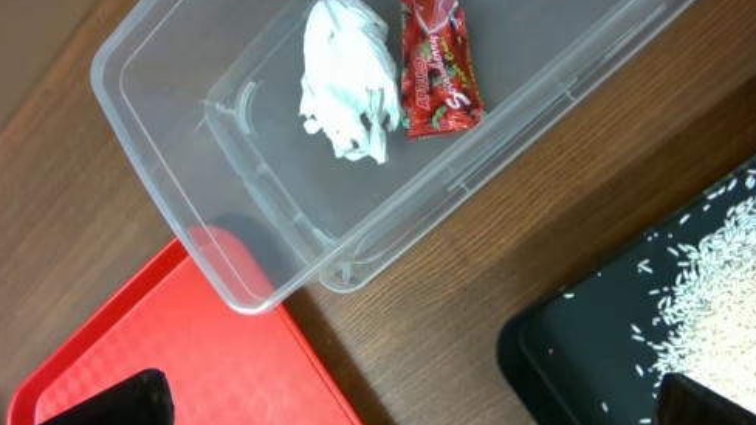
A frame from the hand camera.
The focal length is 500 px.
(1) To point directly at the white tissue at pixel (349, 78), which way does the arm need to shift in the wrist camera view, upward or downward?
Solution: up
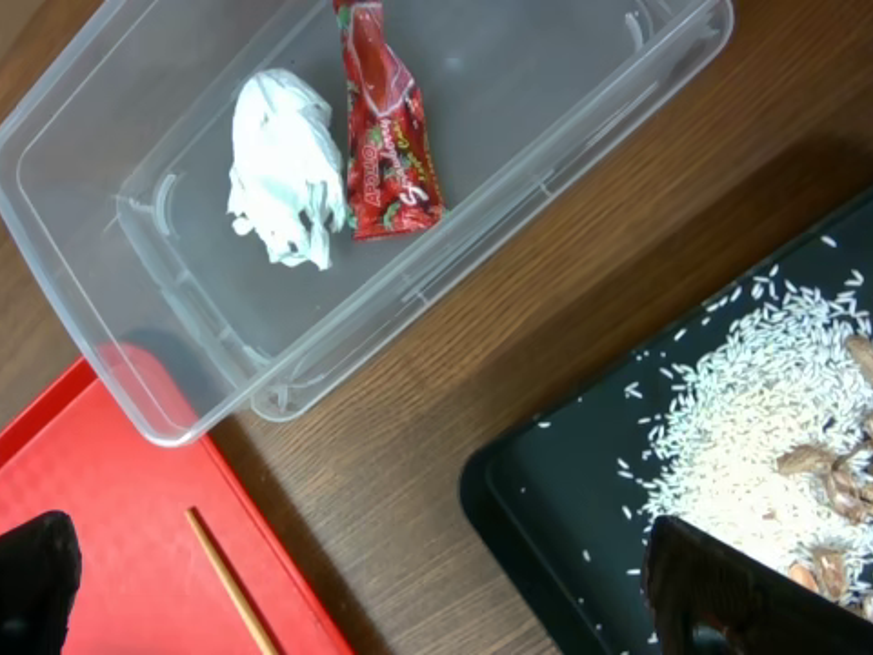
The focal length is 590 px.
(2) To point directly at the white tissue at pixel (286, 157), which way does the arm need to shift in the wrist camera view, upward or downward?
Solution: up
